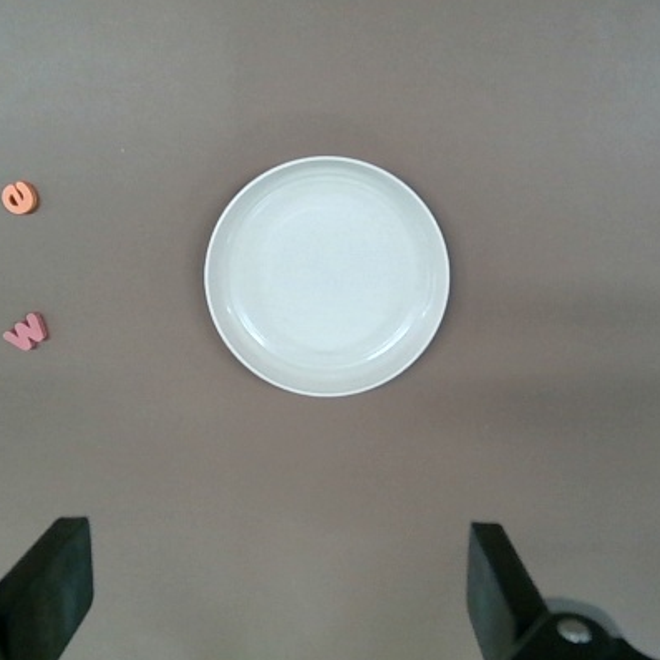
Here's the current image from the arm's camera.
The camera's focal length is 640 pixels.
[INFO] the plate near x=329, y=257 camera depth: 21 inches
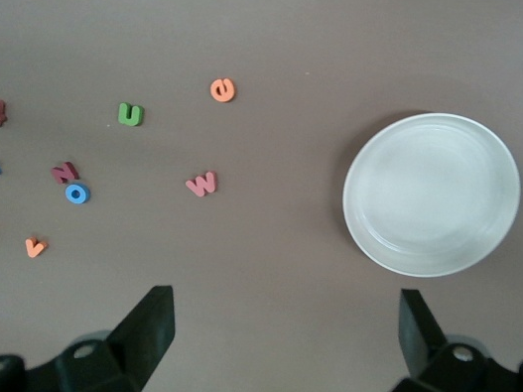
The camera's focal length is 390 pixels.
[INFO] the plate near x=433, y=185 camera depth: 18 inches
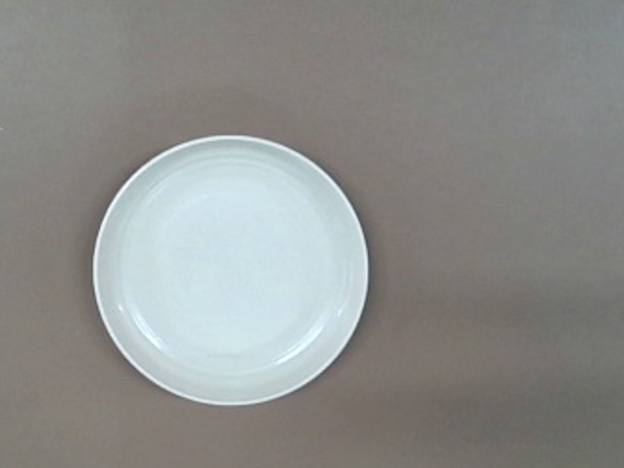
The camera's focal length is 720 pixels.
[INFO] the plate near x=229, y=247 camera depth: 21 inches
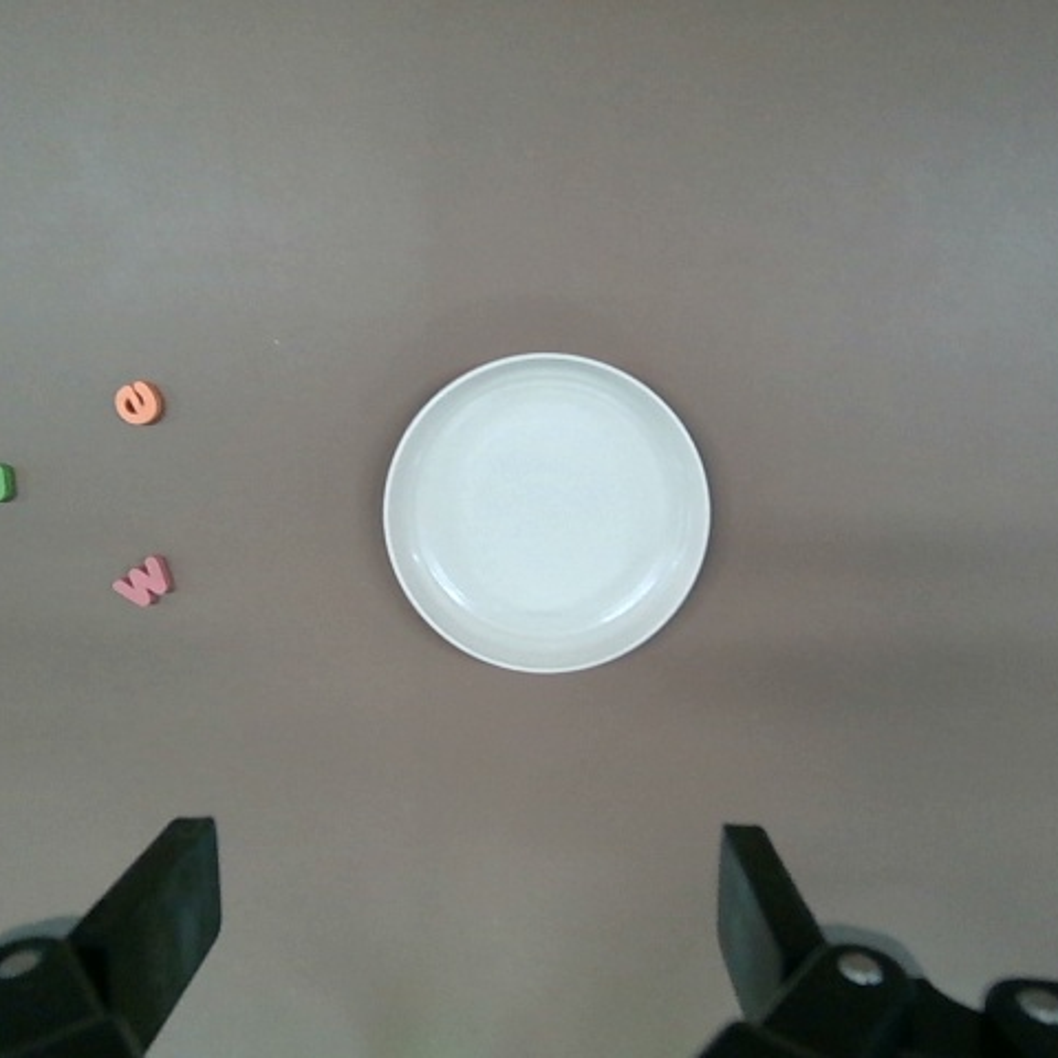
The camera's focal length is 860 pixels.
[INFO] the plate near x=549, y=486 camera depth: 21 inches
